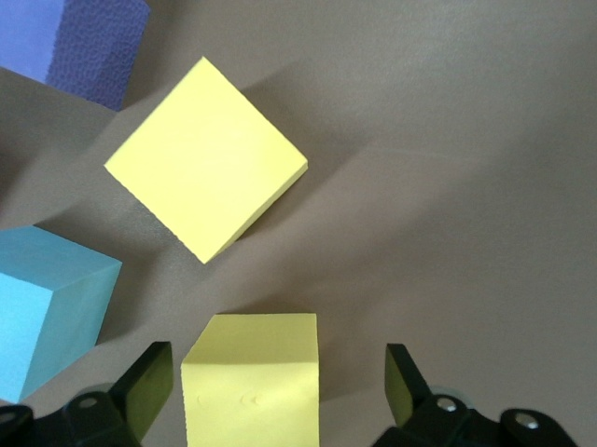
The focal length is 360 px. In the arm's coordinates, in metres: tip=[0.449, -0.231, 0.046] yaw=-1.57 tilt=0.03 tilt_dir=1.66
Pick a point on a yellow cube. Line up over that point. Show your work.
Yellow cube: pixel (251, 382)
Going straight down, the gripper lands at: (278, 363)
Gap right in the picture ≈ -0.012 m
Gap up in the picture ≈ -0.005 m
Picture right, in the arm's axes = (cos(yaw), sin(yaw)) = (cos(-1.57), sin(-1.57)) = (0.001, -1.000)
Picture up, in the arm's axes = (-sin(yaw), cos(yaw)) = (1.000, 0.001)
Move = gap right × picture right + gap up × picture up = -0.012 × (0.001, -1.000) + (-0.005) × (1.000, 0.001) = (-0.005, 0.012) m
Goal = tip + move = (0.449, -0.231) + (-0.005, 0.012) = (0.444, -0.219) m
Distance to move = √((-0.005)² + 0.012²) = 0.013 m
Already lined up (within 0.02 m)? 0.013 < 0.02, so yes
